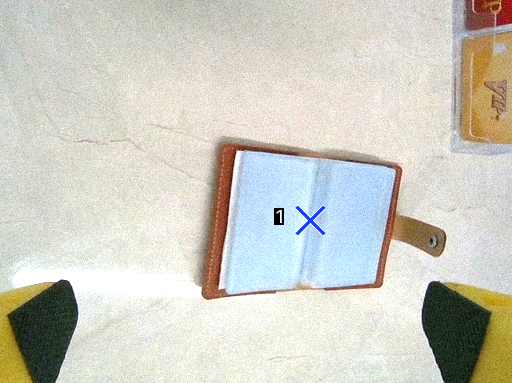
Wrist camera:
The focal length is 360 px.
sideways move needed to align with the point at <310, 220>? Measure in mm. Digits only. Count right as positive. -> 46
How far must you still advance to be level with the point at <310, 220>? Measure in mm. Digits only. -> 145
